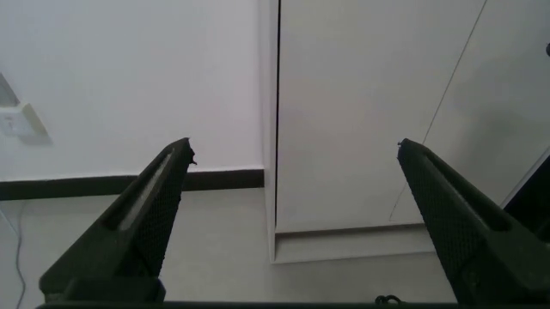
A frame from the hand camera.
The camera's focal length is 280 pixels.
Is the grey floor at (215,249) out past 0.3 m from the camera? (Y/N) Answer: Y
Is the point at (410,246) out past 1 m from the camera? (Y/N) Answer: N
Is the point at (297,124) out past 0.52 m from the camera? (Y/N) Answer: N
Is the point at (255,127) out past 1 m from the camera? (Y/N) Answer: N
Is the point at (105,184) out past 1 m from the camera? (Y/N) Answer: N
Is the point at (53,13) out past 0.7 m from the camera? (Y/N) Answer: N
